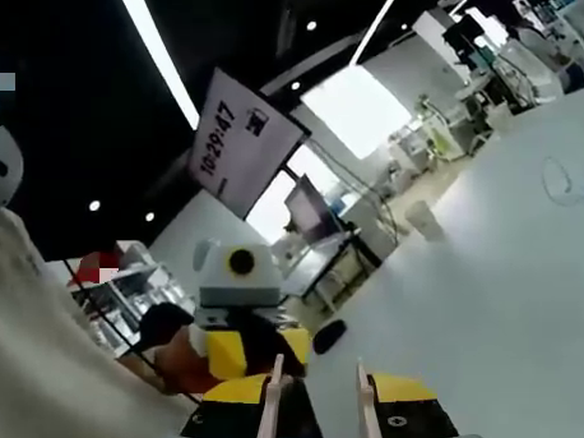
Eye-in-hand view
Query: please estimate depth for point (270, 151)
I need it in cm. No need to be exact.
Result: 82 centimetres
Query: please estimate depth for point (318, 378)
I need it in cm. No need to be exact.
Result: 50 centimetres
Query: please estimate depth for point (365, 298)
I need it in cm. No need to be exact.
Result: 65 centimetres
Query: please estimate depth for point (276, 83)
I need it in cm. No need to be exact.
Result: 388 centimetres
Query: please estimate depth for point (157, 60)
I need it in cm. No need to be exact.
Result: 163 centimetres
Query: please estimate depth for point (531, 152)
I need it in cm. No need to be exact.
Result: 48 centimetres
